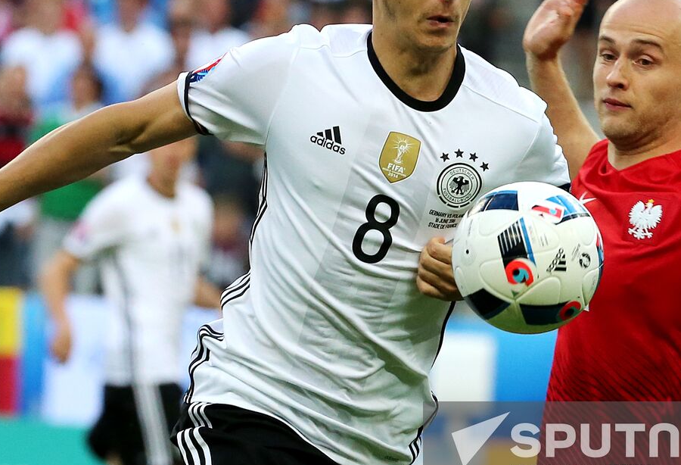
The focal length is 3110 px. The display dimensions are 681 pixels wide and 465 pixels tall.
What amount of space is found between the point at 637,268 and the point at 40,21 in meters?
22.5

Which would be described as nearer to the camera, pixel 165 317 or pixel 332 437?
pixel 332 437

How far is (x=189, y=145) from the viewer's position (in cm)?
1965

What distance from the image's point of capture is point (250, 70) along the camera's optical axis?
9.62 m

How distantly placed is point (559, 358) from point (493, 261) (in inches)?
33.4

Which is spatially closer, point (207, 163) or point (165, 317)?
point (165, 317)

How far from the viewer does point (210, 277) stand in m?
25.4

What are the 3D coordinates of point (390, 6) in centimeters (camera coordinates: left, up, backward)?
(-15, 70, -957)

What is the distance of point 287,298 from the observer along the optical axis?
9663 millimetres

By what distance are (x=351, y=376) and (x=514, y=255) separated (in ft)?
2.84

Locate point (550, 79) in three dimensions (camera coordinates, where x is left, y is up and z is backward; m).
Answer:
(-0.74, 0.54, -11.02)

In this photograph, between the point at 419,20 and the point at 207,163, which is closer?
the point at 419,20

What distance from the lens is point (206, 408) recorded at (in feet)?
31.9

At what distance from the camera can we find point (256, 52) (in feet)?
31.7

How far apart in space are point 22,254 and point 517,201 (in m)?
18.0

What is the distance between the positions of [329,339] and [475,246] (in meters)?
0.75

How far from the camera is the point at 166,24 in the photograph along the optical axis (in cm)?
3196

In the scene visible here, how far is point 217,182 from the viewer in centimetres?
2625

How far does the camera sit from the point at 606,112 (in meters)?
9.54

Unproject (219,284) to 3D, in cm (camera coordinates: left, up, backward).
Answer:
(99, -42, -2530)

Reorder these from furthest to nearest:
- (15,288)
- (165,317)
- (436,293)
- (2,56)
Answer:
(2,56) > (15,288) > (165,317) > (436,293)

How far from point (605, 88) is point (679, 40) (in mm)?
269

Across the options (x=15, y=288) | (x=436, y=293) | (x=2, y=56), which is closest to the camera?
(x=436, y=293)
